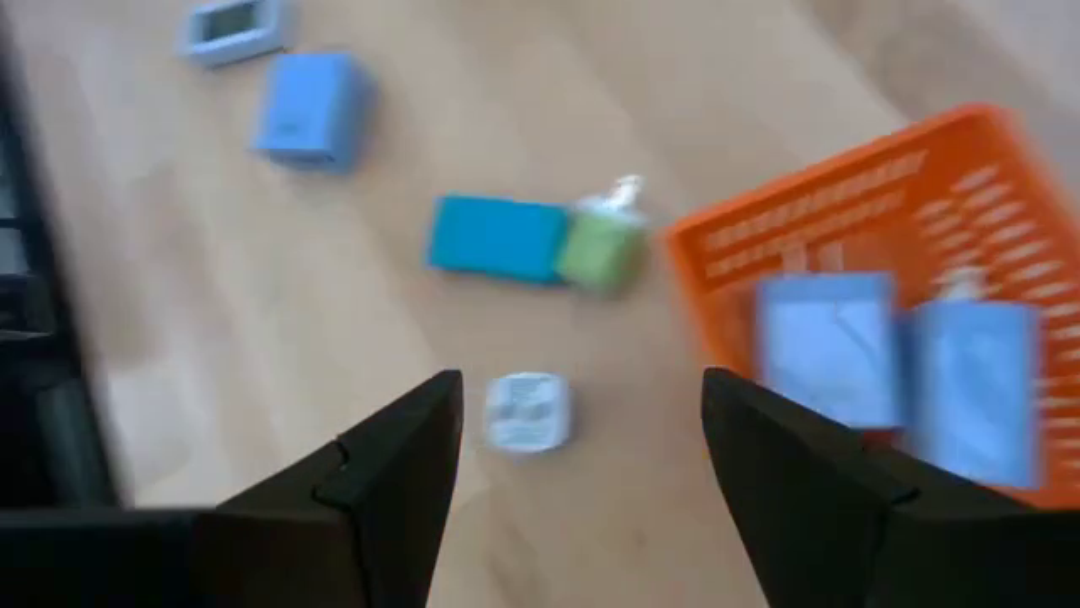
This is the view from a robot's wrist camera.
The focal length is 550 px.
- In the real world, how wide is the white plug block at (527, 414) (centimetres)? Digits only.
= 3.3
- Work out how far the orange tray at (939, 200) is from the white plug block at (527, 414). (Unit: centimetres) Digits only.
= 17.5
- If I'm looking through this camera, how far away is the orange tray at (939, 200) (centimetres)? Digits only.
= 20.3
